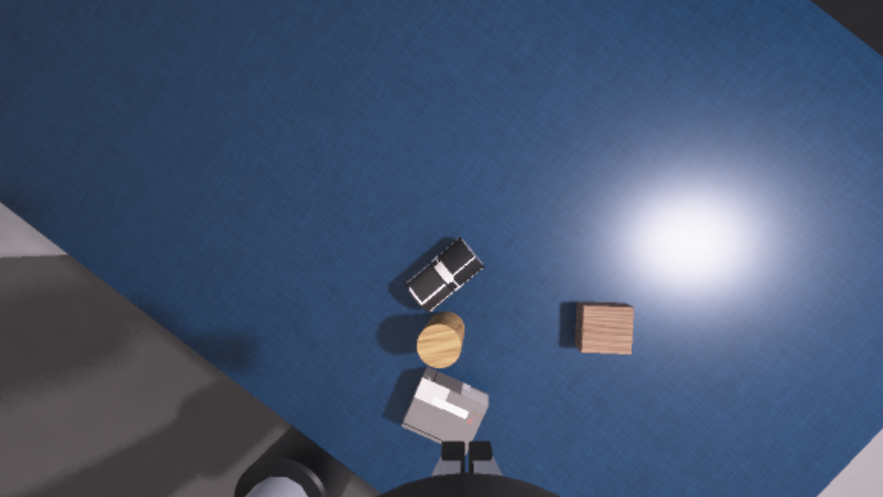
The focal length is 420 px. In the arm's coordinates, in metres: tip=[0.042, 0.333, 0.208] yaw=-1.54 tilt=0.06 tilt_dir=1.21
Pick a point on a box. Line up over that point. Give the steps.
Box: at (445, 408)
Where the gripper would land: (478, 318)
Error right in the image ≈ -0.028 m
Error up in the image ≈ -0.070 m
Image right, in the arm's axes = (cos(yaw), sin(yaw)) = (cos(-1.54), sin(-1.54)) = (0.031, -1.000)
Image up, in the arm's axes = (-sin(yaw), cos(yaw)) = (1.000, 0.031)
Move = error right × image right + error up × image up = -0.028 × (0.031, -1.000) + (-0.070) × (1.000, 0.031) = (-0.071, 0.026) m
Target = tip + move = (0.042, 0.333) + (-0.071, 0.026) = (-0.029, 0.359) m
Length of the move = √((-0.071)² + 0.026²) = 0.076 m
Already lined up (within 0.02 m)? 0.076 ≥ 0.02, so no
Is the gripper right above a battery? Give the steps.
Battery: at (443, 275)
Where the gripper would land: (478, 318)
Error right in the image ≈ -0.027 m
Error up in the image ≈ 0.042 m
Image right, in the arm's axes = (cos(yaw), sin(yaw)) = (cos(-1.54), sin(-1.54)) = (0.031, -1.000)
Image up, in the arm's axes = (-sin(yaw), cos(yaw)) = (1.000, 0.031)
Move = error right × image right + error up × image up = -0.027 × (0.031, -1.000) + 0.042 × (1.000, 0.031) = (0.041, 0.028) m
Target = tip + move = (0.042, 0.333) + (0.041, 0.028) = (0.083, 0.361) m
Length of the move = √(0.041² + 0.028²) = 0.050 m
Lined up (within 0.02 m)? 0.050 ≥ 0.02, so no
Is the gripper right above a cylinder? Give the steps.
Cylinder: at (442, 339)
Where the gripper would land: (478, 318)
Error right in the image ≈ -0.027 m
Error up in the image ≈ -0.005 m
Image right, in the arm's axes = (cos(yaw), sin(yaw)) = (cos(-1.54), sin(-1.54)) = (0.031, -1.000)
Image up, in the arm's axes = (-sin(yaw), cos(yaw)) = (1.000, 0.031)
Move = error right × image right + error up × image up = -0.027 × (0.031, -1.000) + (-0.005) × (1.000, 0.031) = (-0.006, 0.027) m
Target = tip + move = (0.042, 0.333) + (-0.006, 0.027) = (0.036, 0.360) m
Length of the move = √((-0.006)² + 0.027²) = 0.028 m
Lined up (within 0.02 m)? 0.028 ≥ 0.02, so no
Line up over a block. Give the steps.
Block: at (604, 327)
Where the gripper would land: (478, 318)
Error right in the image ≈ 0.103 m
Error up in the image ≈ -0.003 m
Image right, in the arm's axes = (cos(yaw), sin(yaw)) = (cos(-1.54), sin(-1.54)) = (0.031, -1.000)
Image up, in the arm's axes = (-sin(yaw), cos(yaw)) = (1.000, 0.031)
Move = error right × image right + error up × image up = 0.103 × (0.031, -1.000) + (-0.003) × (1.000, 0.031) = (0.000, -0.103) m
Target = tip + move = (0.042, 0.333) + (0.000, -0.103) = (0.042, 0.230) m
Length of the move = √(0.000² + (-0.103)²) = 0.103 m
Already lined up (within 0.02 m)? 0.103 ≥ 0.02, so no
